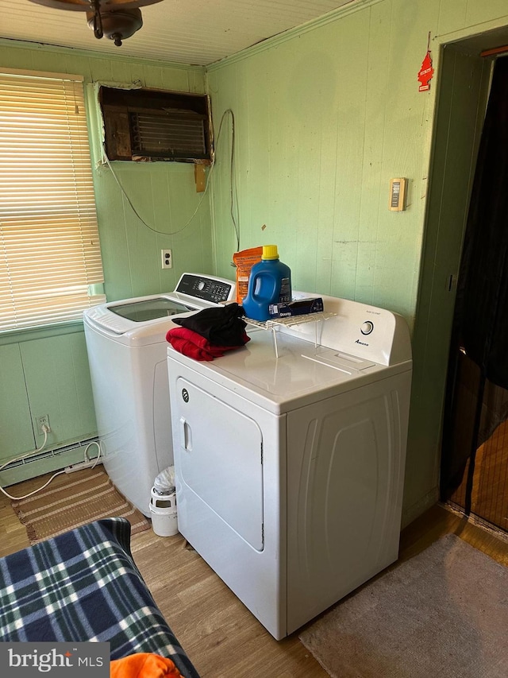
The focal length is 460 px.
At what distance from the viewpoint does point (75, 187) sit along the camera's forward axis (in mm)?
2436

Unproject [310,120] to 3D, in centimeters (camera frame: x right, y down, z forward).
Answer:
(26, -99, 209)

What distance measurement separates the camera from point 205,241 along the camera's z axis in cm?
293

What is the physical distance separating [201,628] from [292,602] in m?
0.38

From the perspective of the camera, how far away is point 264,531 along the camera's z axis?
1.56 metres

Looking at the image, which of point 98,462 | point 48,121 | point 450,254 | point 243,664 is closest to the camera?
point 243,664

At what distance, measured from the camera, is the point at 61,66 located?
7.47ft

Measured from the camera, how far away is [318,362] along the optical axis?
173 cm

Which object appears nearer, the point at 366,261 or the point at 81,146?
the point at 366,261

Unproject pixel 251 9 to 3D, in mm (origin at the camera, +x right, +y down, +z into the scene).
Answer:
(-11, -1303, 1834)

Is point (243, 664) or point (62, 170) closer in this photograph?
point (243, 664)

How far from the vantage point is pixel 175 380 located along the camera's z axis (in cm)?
192

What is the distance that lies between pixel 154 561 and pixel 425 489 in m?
1.31

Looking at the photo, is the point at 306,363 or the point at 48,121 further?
the point at 48,121

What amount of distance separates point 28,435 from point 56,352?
1.60 ft

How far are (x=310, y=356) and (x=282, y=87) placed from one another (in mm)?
1319

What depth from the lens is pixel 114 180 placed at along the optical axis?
8.30ft

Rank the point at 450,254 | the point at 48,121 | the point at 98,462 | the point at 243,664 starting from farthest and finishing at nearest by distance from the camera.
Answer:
the point at 98,462, the point at 48,121, the point at 450,254, the point at 243,664

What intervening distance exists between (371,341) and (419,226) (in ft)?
1.58

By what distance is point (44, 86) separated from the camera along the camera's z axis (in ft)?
7.34

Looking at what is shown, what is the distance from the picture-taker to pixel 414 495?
221 cm

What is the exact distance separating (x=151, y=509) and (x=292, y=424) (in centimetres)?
111

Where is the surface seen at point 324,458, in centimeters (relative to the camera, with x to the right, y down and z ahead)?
(24, 40, 155)
